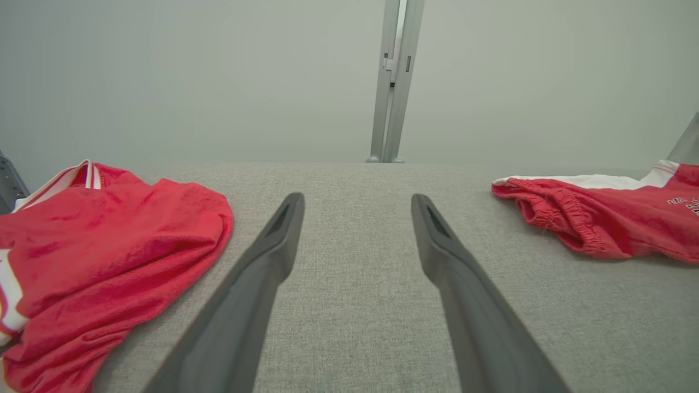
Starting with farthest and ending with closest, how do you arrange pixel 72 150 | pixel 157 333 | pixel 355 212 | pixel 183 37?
pixel 72 150 → pixel 183 37 → pixel 355 212 → pixel 157 333

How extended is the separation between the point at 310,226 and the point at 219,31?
1.748ft

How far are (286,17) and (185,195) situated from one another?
1.595 feet

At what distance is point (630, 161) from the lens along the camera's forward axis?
0.826 m

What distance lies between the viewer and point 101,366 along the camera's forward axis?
15.9 centimetres

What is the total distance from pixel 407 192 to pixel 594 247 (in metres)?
0.192

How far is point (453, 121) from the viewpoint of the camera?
0.709 meters

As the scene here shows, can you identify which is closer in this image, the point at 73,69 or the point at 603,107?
the point at 73,69

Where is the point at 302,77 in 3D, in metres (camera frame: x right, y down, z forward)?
(-0.112, -0.262, 0.629)

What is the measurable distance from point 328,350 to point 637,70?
3.321 ft

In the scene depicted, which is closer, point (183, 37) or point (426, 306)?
point (426, 306)

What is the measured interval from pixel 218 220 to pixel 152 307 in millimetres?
89

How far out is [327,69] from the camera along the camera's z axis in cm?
62.4

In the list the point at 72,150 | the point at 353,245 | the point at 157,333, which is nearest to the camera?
the point at 157,333

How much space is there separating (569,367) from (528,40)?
700mm

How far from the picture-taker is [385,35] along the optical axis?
1.952ft

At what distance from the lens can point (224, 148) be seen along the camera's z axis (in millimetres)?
705

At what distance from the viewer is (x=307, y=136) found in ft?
2.318

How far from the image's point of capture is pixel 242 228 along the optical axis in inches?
10.56

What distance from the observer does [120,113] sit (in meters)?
0.636

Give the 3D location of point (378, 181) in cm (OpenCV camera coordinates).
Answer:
(4.0, -0.9, 37.1)

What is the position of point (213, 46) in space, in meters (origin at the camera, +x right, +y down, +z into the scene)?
(-0.300, -0.312, 0.579)

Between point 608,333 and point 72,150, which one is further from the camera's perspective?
point 72,150
